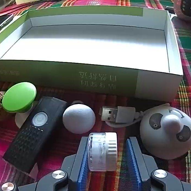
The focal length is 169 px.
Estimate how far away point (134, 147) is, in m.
0.102
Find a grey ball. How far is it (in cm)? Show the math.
Pixel: (79, 118)
Edges: (67, 130), (90, 107)
Size in pixels = √((90 - 67)² + (130 - 107)²) = 33 px
Physical size ≈ 2.5 cm
Depth = focal length × physical size / size in pixels = 169 × 2.5 / 33 = 12.8 cm
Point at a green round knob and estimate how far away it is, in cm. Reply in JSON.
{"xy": [19, 96], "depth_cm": 12.7}
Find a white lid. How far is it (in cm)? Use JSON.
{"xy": [102, 151], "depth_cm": 10.0}
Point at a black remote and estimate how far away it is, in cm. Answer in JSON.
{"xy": [36, 129], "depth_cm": 11.5}
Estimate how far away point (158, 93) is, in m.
0.147
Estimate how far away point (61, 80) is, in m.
0.160
